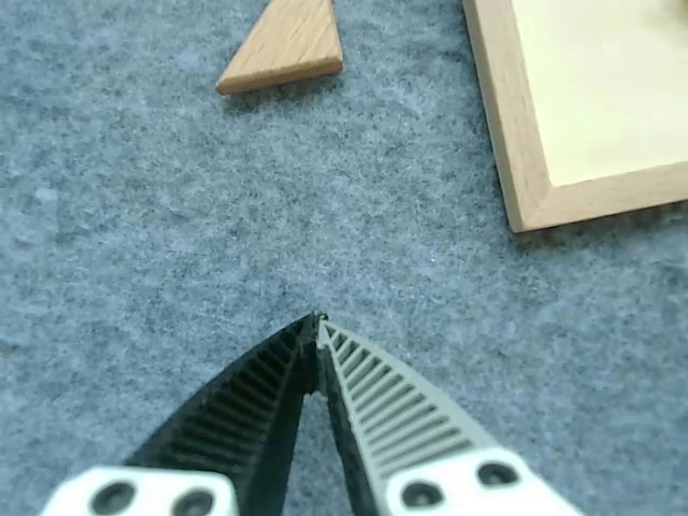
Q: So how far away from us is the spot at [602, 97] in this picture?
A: 13 cm
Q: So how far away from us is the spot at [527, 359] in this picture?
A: 13 cm
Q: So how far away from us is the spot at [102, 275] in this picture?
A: 13 cm
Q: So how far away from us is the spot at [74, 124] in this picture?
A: 13 cm
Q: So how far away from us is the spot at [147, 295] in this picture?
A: 13 cm
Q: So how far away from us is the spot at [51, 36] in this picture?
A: 14 cm
